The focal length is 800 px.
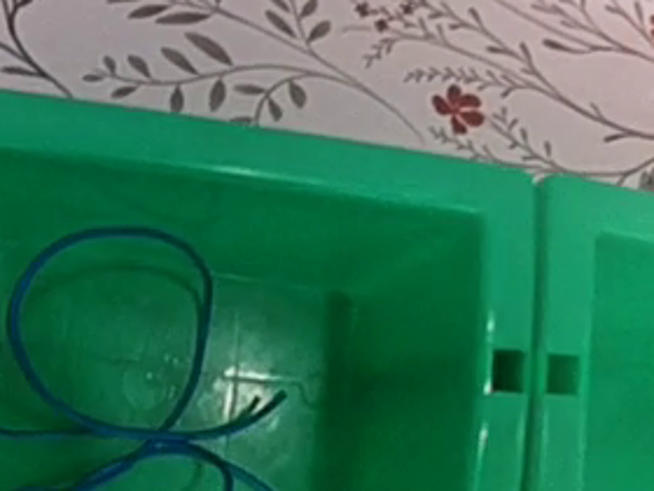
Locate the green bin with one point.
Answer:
(517, 403)

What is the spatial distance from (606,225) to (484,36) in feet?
0.379

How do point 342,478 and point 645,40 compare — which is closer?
point 342,478

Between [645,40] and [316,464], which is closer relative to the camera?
[316,464]

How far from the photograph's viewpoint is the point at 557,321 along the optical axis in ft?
0.424

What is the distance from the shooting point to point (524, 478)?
0.123 meters

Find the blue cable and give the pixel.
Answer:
(80, 473)

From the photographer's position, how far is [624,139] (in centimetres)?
23.9

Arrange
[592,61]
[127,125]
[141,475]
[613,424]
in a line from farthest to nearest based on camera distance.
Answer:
[592,61]
[613,424]
[141,475]
[127,125]

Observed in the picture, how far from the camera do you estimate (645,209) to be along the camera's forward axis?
0.139 metres

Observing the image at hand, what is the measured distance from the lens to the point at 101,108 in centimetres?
11.9

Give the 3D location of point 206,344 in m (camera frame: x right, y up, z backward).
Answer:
(-0.029, -0.024, -0.188)

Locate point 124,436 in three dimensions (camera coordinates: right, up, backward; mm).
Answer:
(-46, -44, -177)

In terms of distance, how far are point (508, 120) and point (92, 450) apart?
0.147 metres

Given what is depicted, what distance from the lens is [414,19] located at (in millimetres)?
229

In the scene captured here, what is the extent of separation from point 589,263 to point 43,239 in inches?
4.59

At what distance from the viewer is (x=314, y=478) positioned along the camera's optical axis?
0.189m

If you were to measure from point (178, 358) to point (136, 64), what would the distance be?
80 mm

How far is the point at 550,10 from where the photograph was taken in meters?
0.243
